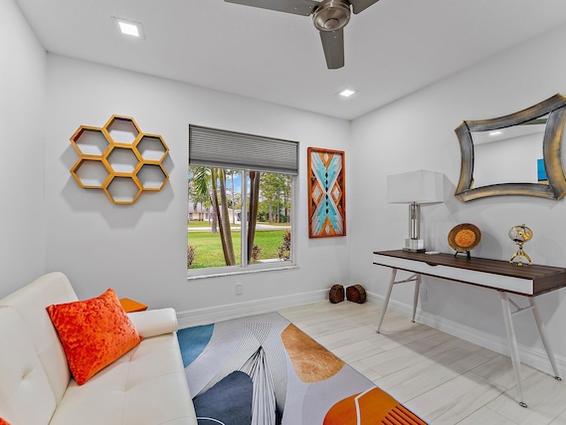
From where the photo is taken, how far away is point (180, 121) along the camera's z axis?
9.63 feet

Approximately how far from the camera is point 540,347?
85.1 inches

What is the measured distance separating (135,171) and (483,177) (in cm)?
318

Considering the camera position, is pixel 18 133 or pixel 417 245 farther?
pixel 417 245

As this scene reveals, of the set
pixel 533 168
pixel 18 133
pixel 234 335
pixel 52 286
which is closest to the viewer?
pixel 52 286

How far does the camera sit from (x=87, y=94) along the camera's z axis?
8.33ft

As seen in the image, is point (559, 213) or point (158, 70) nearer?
point (559, 213)

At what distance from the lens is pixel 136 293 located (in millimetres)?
2724

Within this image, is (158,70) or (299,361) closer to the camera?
(299,361)

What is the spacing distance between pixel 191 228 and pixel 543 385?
323 cm

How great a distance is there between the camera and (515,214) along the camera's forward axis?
2.32m

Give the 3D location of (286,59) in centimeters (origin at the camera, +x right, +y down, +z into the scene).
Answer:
(3, -137, 251)

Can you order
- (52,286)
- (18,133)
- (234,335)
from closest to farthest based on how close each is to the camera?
(52,286) < (18,133) < (234,335)

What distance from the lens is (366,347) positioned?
2.48 metres

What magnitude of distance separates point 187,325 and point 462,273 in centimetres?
258

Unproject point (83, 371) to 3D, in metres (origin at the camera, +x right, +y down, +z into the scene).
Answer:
(-0.96, 0.76, 1.35)

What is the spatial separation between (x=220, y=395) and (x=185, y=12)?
2598 mm

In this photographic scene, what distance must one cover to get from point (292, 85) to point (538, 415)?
320 centimetres

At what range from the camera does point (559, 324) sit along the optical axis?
2.09 meters

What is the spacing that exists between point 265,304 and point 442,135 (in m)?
2.68

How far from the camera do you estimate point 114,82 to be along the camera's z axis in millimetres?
2651

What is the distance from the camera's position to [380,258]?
9.40 feet

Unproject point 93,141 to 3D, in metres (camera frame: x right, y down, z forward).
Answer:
(-1.73, -0.64, 2.55)
